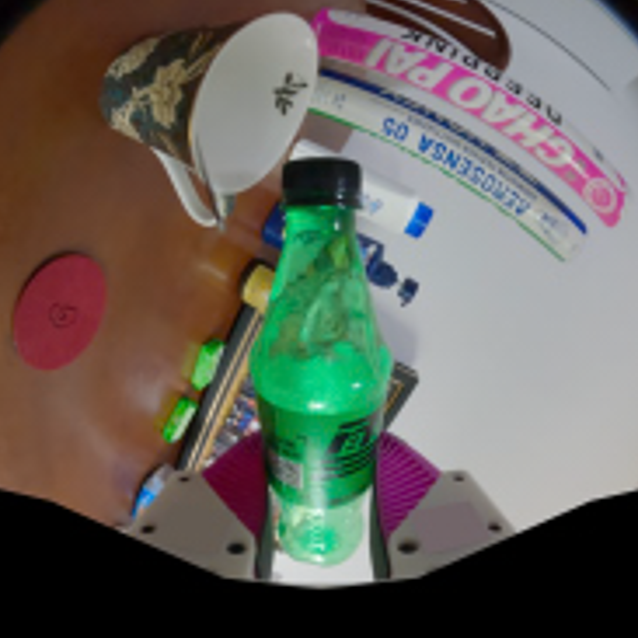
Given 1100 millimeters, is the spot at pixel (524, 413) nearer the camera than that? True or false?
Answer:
True.
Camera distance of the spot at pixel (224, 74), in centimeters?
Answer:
Roughly 12.3 centimeters.
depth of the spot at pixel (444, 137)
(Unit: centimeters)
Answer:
The depth is 27.2 centimeters.
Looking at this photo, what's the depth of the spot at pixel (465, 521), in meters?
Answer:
Roughly 0.070 meters from the viewpoint.
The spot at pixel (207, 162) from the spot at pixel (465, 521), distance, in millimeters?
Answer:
roughly 184 millimeters
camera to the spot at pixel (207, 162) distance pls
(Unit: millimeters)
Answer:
131 millimeters or so.
